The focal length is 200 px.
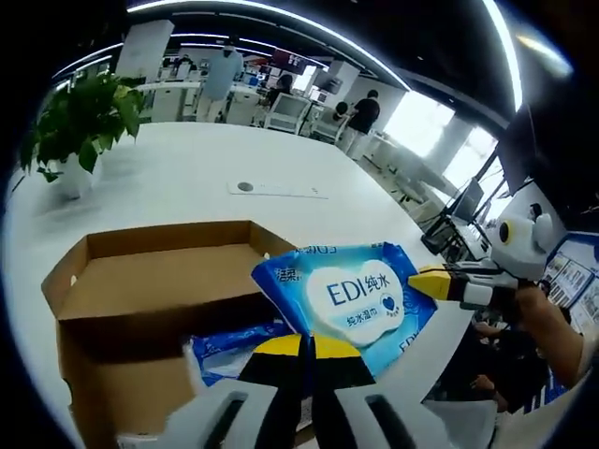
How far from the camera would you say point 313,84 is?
2.531 m

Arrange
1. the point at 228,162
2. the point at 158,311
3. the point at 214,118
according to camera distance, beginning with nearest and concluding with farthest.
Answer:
the point at 158,311
the point at 228,162
the point at 214,118

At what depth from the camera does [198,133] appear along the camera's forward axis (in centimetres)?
59.3

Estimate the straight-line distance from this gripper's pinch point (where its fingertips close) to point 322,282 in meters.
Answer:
0.030

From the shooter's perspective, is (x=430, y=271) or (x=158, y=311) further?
(x=430, y=271)

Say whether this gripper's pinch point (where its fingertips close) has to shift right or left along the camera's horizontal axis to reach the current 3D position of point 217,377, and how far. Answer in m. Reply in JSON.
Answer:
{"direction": "left", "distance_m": 0.088}

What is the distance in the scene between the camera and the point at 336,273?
5.95 inches

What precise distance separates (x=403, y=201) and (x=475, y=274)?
3040 mm

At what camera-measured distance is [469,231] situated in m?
0.855

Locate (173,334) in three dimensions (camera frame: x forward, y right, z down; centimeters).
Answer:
(16.5, -15.0, 9.9)

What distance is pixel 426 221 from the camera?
6.784 ft

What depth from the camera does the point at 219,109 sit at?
1.928 metres

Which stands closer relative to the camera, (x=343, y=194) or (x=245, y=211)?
(x=245, y=211)

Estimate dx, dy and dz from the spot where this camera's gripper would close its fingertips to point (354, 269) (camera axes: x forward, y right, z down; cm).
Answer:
(3.9, 4.1, -2.9)

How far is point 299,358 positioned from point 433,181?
4.466 meters

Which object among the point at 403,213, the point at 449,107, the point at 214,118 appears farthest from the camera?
the point at 449,107

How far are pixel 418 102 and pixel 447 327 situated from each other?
528.0 cm

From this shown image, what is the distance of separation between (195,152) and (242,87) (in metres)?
3.189

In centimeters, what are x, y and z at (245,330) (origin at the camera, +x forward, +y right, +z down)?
(20.6, -7.3, 10.0)

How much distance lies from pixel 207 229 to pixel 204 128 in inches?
25.78

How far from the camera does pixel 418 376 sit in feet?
0.910

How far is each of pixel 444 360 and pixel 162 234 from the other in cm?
61.5

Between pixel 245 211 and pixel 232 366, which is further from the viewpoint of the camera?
pixel 245 211

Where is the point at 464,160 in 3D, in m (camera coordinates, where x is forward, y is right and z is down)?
(2.906, 3.281, -1.778)

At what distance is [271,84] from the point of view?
2059mm

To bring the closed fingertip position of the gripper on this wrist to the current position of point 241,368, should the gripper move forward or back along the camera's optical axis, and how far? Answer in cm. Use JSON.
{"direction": "forward", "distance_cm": 4.1}

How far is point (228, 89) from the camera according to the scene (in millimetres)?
1771
